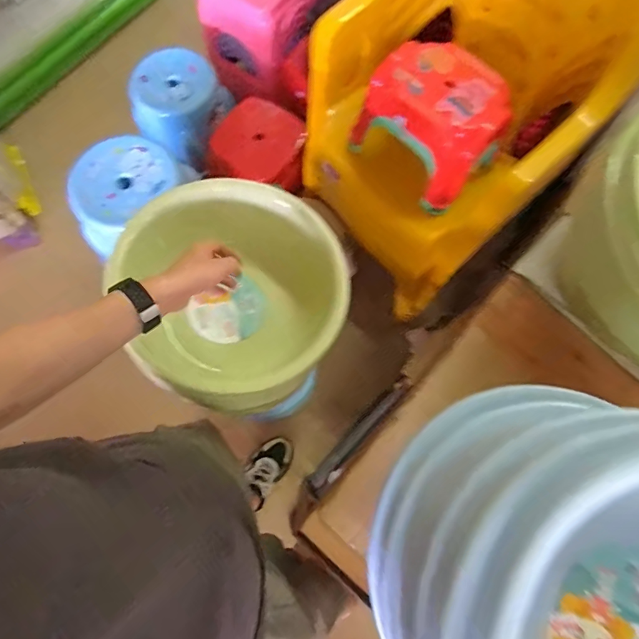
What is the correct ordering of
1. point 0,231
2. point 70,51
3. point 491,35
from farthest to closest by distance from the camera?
point 70,51 → point 0,231 → point 491,35

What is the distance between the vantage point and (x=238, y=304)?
77.7 cm

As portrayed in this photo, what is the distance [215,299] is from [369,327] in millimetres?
671

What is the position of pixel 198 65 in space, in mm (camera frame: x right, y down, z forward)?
(-345, -723, 1223)

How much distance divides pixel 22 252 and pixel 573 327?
175.8 centimetres

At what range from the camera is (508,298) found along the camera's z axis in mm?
717

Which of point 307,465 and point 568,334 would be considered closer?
point 568,334

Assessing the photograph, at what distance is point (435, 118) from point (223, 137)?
0.668 meters

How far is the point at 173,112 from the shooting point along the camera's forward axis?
127.8 cm

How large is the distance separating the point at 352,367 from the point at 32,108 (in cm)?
161.6

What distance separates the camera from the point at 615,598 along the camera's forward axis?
349 millimetres

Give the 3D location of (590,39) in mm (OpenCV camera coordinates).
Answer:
(521, -539, 826)

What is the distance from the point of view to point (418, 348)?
3.773 ft

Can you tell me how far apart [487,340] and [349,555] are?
38.8 cm

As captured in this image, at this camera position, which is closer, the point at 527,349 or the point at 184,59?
the point at 527,349

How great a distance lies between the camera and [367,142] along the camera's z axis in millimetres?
979

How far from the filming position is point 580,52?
85.0 centimetres

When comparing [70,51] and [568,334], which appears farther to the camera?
[70,51]

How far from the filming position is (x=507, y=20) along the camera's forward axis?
890 mm

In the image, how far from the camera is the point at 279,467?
1.291 m

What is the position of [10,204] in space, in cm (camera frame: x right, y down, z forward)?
(-101.2, -37.7, 140.8)

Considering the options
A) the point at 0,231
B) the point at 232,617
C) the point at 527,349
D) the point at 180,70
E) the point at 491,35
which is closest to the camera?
the point at 232,617

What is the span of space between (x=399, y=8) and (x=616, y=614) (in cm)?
108.1
